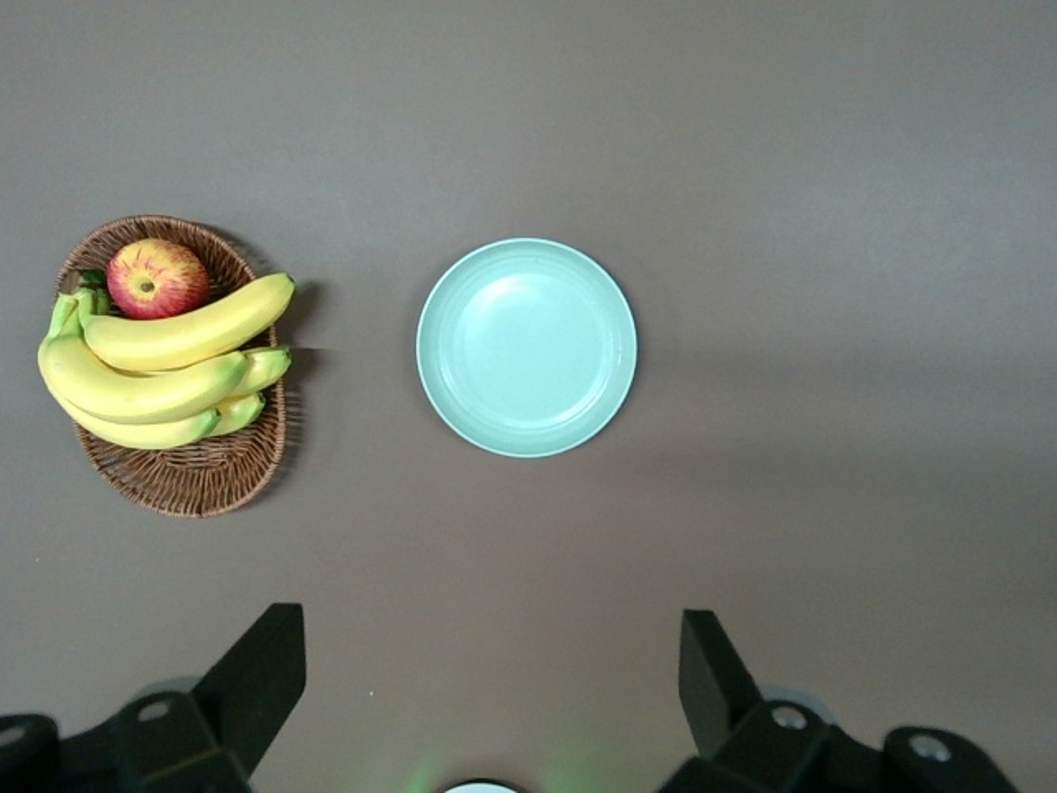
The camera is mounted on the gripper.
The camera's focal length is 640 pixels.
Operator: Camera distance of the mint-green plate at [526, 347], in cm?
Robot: The depth is 59.6 cm.
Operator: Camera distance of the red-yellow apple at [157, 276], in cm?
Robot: The depth is 52.4 cm.
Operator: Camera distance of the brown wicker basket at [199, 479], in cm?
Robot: The depth is 62.3 cm.
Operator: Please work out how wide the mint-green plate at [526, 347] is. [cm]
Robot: Somewhere near 20.1 cm.
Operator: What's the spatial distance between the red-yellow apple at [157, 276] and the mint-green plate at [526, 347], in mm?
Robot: About 316 mm apart.
